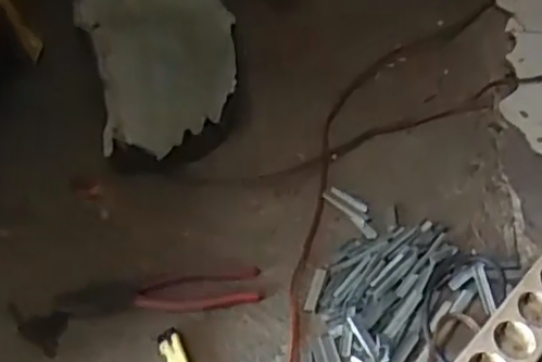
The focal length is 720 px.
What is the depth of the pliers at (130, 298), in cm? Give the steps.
Edge pixels: (18, 334), (261, 273)
Real size parallel to the image plane ~ 24.5 cm
Apparent size = sqrt((261 - 18)**2 + (334 - 273)**2) = 251 px
Depth = focal length * real size / apparent size = 720 * 24.5 / 251 = 70.3 cm
